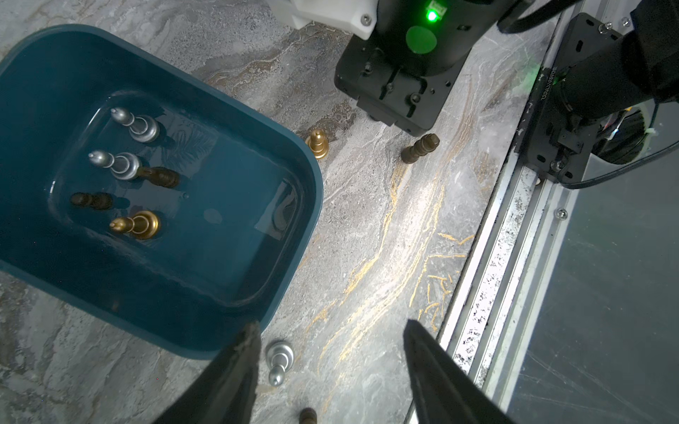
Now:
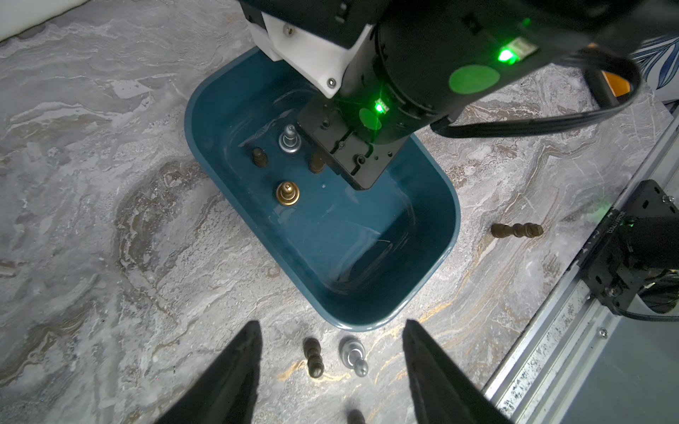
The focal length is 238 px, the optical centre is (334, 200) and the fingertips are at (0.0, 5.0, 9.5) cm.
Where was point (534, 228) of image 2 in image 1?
[429, 140]
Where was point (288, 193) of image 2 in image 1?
[140, 226]
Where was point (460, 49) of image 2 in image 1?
out of view
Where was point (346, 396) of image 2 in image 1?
[290, 399]
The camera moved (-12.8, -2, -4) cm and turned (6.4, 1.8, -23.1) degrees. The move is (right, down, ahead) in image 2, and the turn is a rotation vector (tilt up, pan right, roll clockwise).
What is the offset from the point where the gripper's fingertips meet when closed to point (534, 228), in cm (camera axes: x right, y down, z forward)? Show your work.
Same point in image 1: (429, 140)
Lens distortion: small
With the camera's turn undone = (429, 140) rotated by (-6.4, -1.8, 23.1) degrees = (430, 207)
Disparity in x = 430 − 534 = -104 px
Pixels from centre = 430 − 334 = 96 px
Depth = (focal length × move right − pixels from centre × move ahead) ÷ disparity = (238 × (-12.8) − 96 × (-4)) ÷ (-104) = (-3046.4 − (-384)) ÷ (-104) = -2662.4 ÷ (-104) = 25.6 cm
Right of the camera ≈ 21.6 cm
Down from the camera ≈ 2.9 cm
From the fingertips = (right, down, depth) − fingertips = (21.6, 2.9, 25.6) − (0.0, 5.0, 9.5) = (21.6, -2.1, 16.1) cm
Would closing now pinch that exact spot? no
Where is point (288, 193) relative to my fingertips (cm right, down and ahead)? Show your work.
Same point in image 1: (140, 226)
Lens distortion: small
With the camera's turn undone = (140, 226) rotated by (-6.4, -1.8, 23.1) degrees = (128, 171)
Disparity in x = 128 − 288 = -160 px
Pixels from centre = 128 − 334 = -206 px
Depth = (focal length × move right − pixels from centre × move ahead) ÷ disparity = (238 × (-12.8) − (-206) × (-4)) ÷ (-160) = (-3046.4 − 824) ÷ (-160) = -3870.4 ÷ (-160) = 24.2 cm
Right of the camera = (x − centre x) × depth ÷ focal length = (288 − 334) × 24.2 ÷ 238 = -4.7 cm
Down from the camera = (y − centre y) × depth ÷ focal length = (193 − 200) × 24.2 ÷ 238 = -0.7 cm
From the fingertips = (right, down, depth) − fingertips = (-4.7, -0.7, 24.2) − (0.0, 5.0, 9.5) = (-4.7, -5.7, 14.7) cm
Would closing now pinch that exact spot? no
